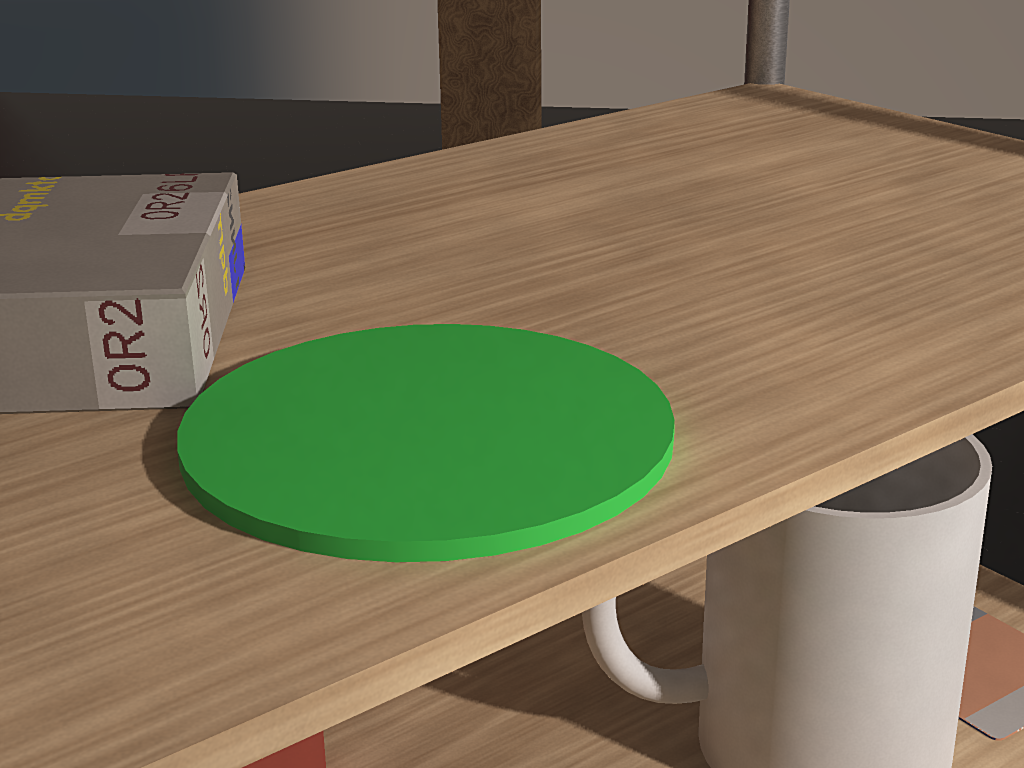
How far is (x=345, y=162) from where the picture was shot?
12.585 feet

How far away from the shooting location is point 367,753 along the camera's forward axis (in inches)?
17.83

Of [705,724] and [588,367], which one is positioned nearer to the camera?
[588,367]

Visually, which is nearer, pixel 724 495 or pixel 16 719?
pixel 16 719

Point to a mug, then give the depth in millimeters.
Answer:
[834,627], 395 millimeters

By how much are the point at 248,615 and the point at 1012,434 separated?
2289 mm

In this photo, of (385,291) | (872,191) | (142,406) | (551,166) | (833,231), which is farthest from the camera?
(551,166)

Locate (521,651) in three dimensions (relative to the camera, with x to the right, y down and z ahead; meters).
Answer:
(0.003, 0.090, 0.501)

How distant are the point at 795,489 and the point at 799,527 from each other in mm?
115

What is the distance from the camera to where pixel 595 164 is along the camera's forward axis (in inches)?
18.37

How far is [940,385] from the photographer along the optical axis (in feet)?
1.026

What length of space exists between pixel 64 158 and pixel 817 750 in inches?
148.58

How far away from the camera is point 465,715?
0.469 m

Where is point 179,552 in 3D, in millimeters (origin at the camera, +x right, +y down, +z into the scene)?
(-57, 29, 255)

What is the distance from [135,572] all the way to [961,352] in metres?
0.184

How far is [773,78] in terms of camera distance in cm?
56.1

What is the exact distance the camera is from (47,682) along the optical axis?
0.725ft

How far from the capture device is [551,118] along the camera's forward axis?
4218 millimetres
